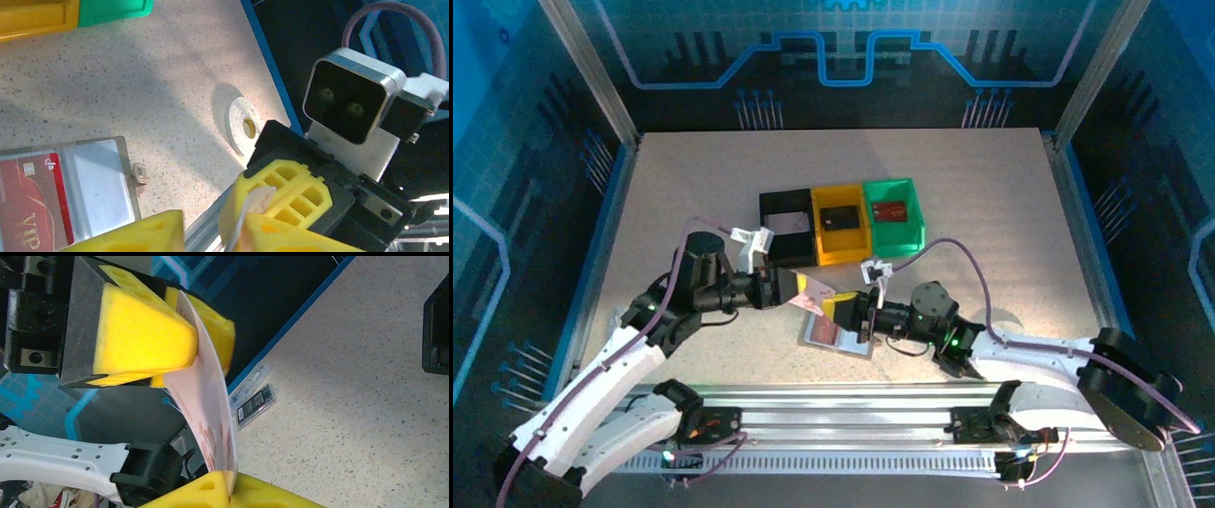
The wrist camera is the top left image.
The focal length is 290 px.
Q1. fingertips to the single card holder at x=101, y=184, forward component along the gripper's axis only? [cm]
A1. The approach depth from the fingertips to the single card holder at x=101, y=184 is about 17.0 centimeters.

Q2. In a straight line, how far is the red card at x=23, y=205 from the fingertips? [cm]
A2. Measured at the fingertips, my distance to the red card at x=23, y=205 is 21.9 centimeters.

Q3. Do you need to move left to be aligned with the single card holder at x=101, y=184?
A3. Yes.

